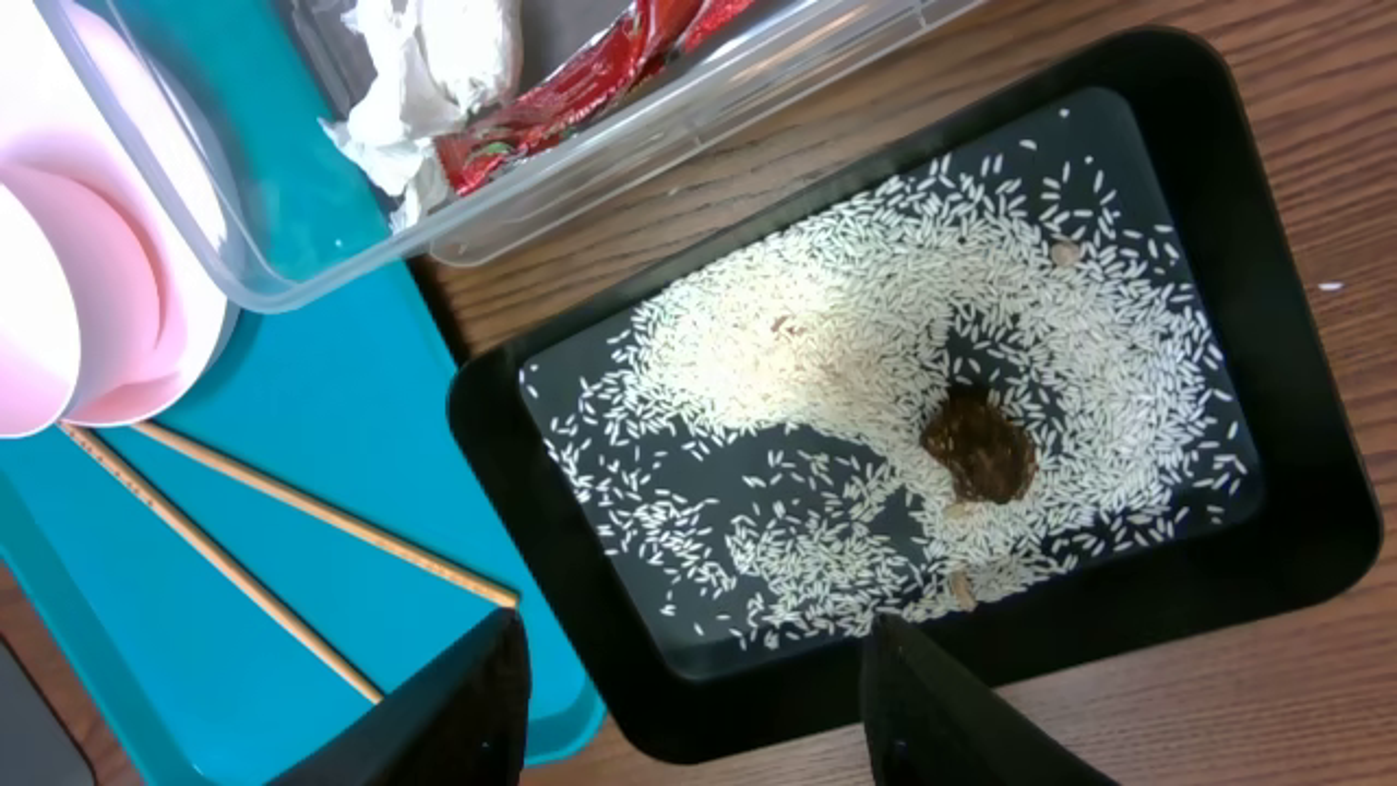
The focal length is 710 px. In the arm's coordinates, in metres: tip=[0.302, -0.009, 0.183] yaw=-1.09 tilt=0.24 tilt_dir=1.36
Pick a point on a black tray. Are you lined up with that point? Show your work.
Black tray: pixel (1219, 579)
Where the gripper would land: (785, 349)
Offset right in the image: about 0.159 m
Offset up in the image: about -0.075 m
Image right, in the arm's axes = (cos(yaw), sin(yaw)) = (cos(-1.09), sin(-1.09)) = (0.462, -0.887)
Image up, in the arm's axes = (-sin(yaw), cos(yaw)) = (0.887, 0.462)
Move = offset right * image right + offset up * image up = 0.159 * (0.462, -0.887) + (-0.075) * (0.887, 0.462) = (0.007, -0.176) m
Target = tip + move = (0.302, -0.009) + (0.007, -0.176) = (0.309, -0.185) m
Length of the move = sqrt(0.007^2 + (-0.176)^2) = 0.176 m
Lined up (within 0.02 m)? 0.176 >= 0.02, so no
